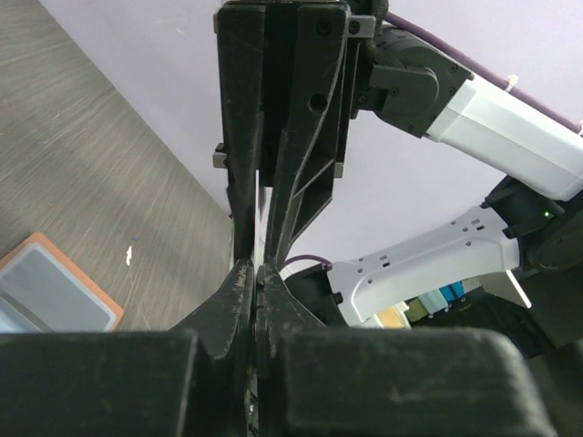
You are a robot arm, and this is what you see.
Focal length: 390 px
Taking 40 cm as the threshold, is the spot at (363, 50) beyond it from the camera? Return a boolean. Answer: False
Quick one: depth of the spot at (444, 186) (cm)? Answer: 75.7 cm.
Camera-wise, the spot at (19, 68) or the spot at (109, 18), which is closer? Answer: The spot at (19, 68).
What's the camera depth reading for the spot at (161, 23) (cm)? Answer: 56.7 cm.
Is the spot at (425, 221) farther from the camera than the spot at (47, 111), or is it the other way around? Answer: The spot at (425, 221).
